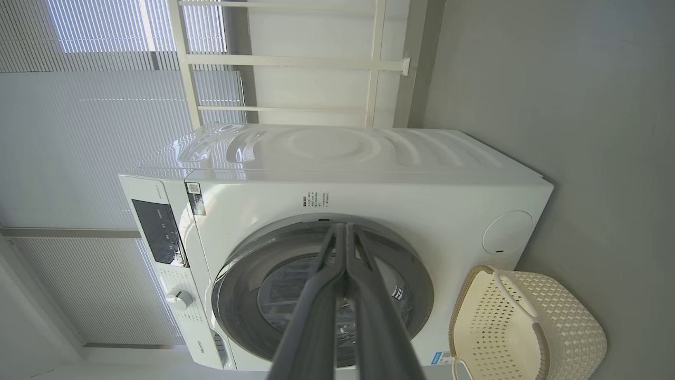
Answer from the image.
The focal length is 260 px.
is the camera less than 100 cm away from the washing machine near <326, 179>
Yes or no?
Yes
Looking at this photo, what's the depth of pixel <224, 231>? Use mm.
464 mm
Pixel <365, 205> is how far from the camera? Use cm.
45.9 cm
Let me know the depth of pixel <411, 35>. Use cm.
101.5 cm
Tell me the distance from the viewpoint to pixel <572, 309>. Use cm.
36.8 cm
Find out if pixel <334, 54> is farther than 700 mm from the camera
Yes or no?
Yes
